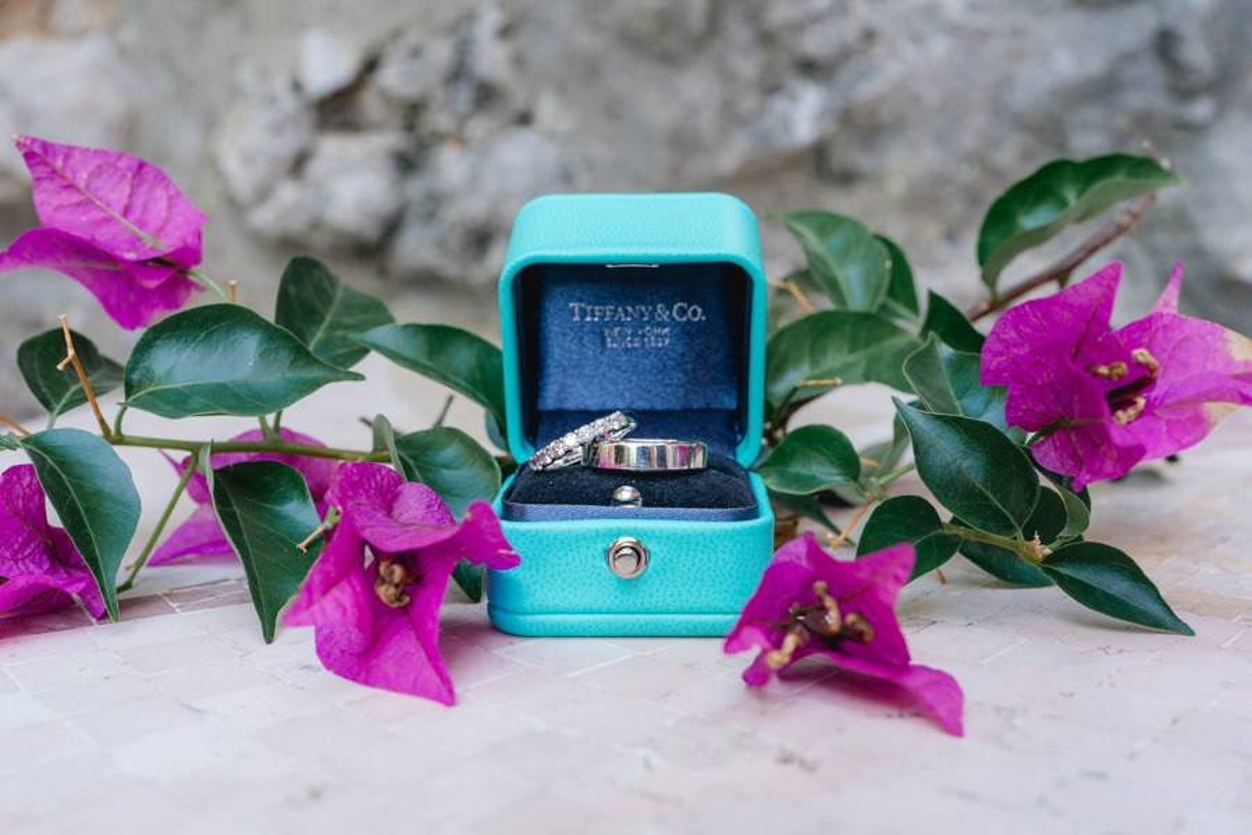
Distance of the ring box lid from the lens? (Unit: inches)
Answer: Around 12.9 inches.
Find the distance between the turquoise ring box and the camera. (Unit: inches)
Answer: Looks like 13.0 inches.
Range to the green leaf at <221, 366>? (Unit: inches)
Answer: Close to 11.2 inches.
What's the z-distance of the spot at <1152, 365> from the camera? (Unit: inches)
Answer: The spot at <1152, 365> sits about 10.4 inches away.
